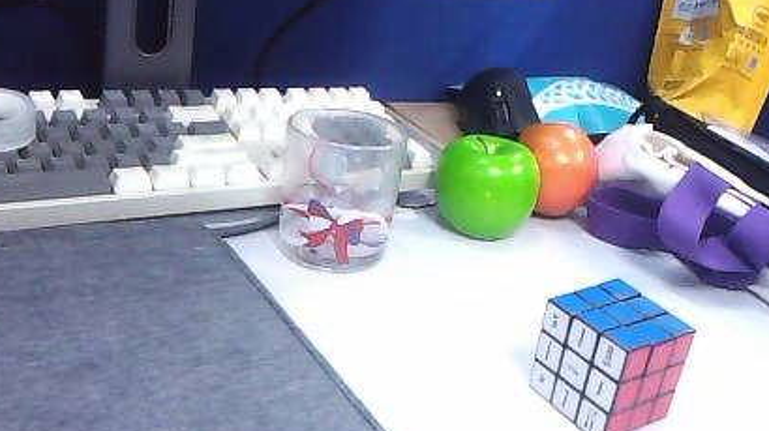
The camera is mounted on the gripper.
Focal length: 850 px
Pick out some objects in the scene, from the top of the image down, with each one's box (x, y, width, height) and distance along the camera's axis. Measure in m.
1. black computer mouse: [454, 67, 84, 72]; 0.757 m
2. clear glass cup: [279, 109, 126, 163]; 0.531 m
3. green apple: [435, 135, 105, 105]; 0.621 m

